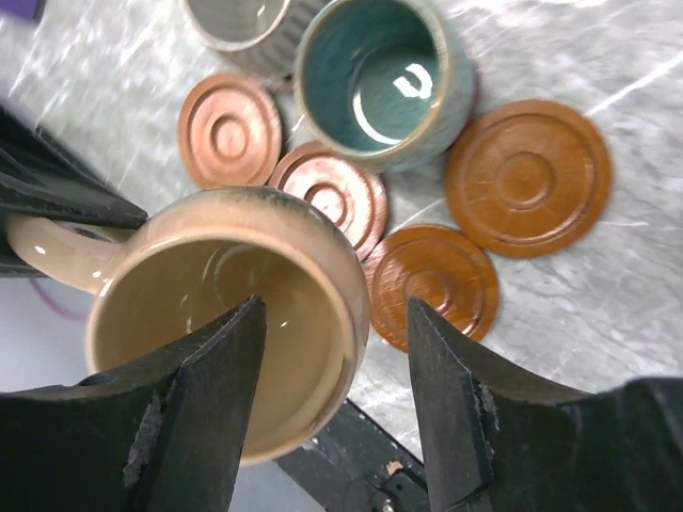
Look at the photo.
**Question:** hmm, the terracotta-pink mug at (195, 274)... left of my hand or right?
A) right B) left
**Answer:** B

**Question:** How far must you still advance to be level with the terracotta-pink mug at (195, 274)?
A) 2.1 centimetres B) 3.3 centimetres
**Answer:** A

